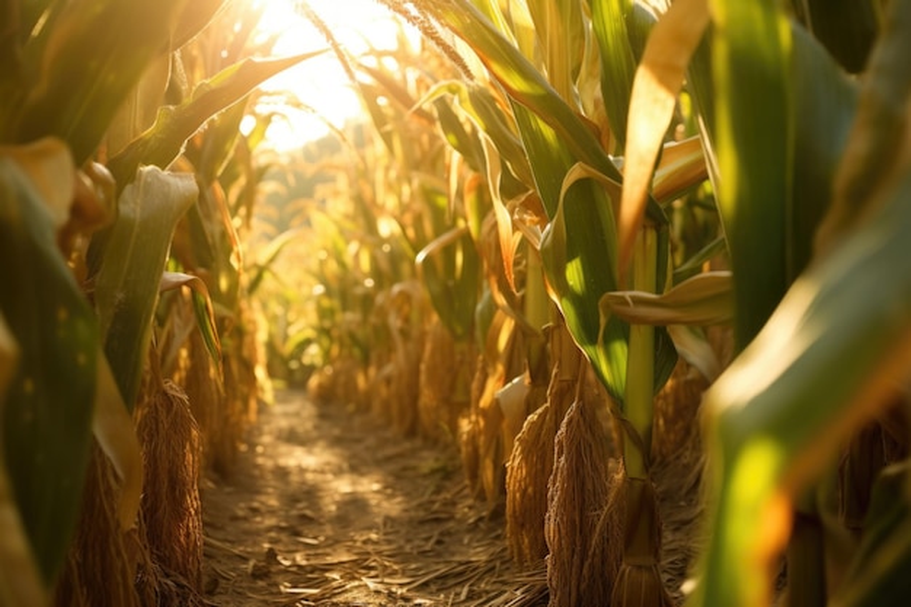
Tell me if the green stem at column 641, row 363 is beyond 67 centimetres from the camera. Answer yes or no.
Answer:
Yes.
Tell me if the green corn leaf at column 817, row 140 is beyond 300 centimetres from the camera. Answer yes or no.
Answer:
No.
Tell me if the curled dry leaf at column 118, row 441 is beyond 60 centimetres from the camera. Answer yes or no.
Answer:
Yes.
Tell me if the dried husk at column 170, row 491 is beyond 360 centimetres from the camera. Answer yes or no.
Answer:
No.
Tell me if the corn leaf at column 138, row 268 is beyond 300 centimetres from the camera. Answer yes or no.
Answer:
No.
